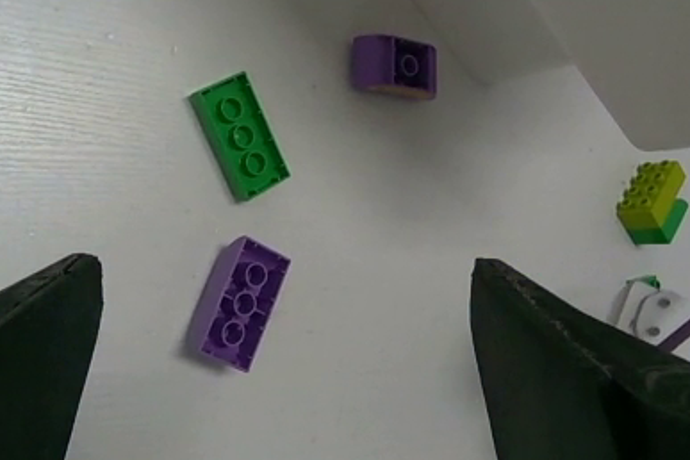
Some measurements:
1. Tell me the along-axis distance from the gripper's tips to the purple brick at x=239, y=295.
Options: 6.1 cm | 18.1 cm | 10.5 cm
10.5 cm
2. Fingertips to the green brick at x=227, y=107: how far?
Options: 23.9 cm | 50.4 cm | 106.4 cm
23.9 cm
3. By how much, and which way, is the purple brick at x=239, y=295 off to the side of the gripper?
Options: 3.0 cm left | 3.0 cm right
3.0 cm left
